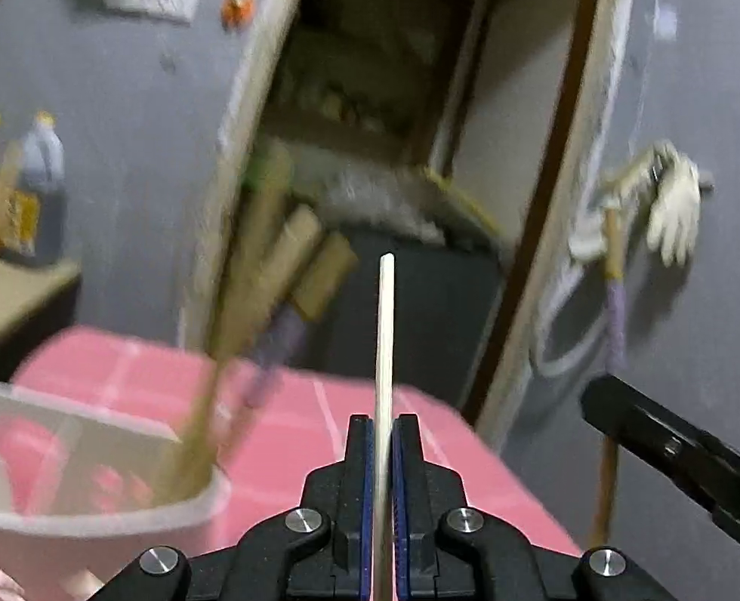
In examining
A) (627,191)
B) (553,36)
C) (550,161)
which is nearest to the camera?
(627,191)

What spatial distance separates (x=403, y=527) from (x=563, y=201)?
39.97 inches

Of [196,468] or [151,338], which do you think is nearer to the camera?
[196,468]

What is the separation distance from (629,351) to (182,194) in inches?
36.15

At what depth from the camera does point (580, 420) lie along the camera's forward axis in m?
0.95

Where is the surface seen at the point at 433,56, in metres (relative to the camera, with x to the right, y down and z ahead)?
(0.302, -1.176, 1.999)

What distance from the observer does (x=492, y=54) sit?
68.63 inches

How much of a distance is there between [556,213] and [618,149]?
0.22 metres

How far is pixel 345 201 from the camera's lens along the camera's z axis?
4.371 feet

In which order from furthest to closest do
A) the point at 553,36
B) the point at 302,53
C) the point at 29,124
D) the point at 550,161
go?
the point at 302,53
the point at 553,36
the point at 550,161
the point at 29,124

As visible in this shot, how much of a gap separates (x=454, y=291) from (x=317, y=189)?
101.6cm

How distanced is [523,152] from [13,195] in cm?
141.9

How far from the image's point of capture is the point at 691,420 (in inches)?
26.52

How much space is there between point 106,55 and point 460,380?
4.290ft

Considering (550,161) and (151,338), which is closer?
(151,338)

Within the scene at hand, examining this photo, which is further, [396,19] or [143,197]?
[396,19]

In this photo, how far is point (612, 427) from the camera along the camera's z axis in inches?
5.06

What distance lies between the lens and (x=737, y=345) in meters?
0.61

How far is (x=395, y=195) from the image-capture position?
1.36m

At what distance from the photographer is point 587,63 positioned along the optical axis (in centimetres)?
90.8

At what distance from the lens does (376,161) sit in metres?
2.12

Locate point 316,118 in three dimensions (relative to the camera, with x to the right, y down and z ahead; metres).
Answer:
(-0.242, -0.821, 1.979)

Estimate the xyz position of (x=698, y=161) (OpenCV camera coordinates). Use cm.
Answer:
(66.4, -28.6, 73.9)
